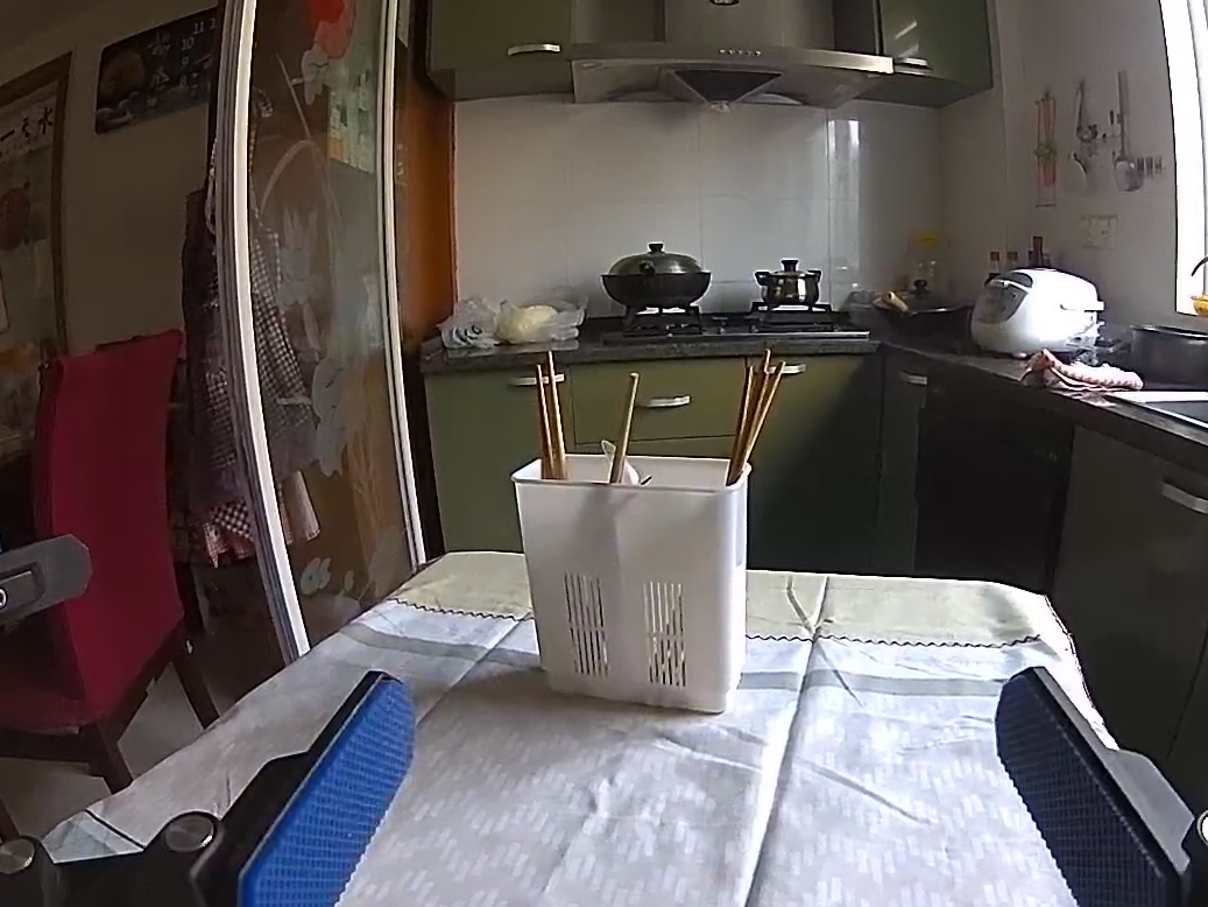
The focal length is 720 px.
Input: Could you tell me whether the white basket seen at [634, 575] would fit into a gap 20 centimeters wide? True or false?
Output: True
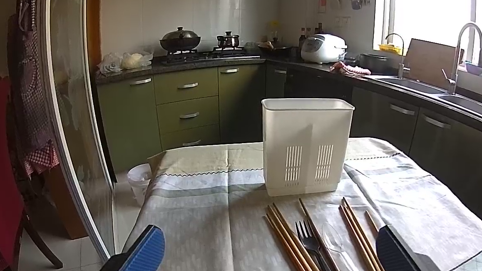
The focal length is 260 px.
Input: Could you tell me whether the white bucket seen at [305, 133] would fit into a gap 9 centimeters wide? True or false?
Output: False
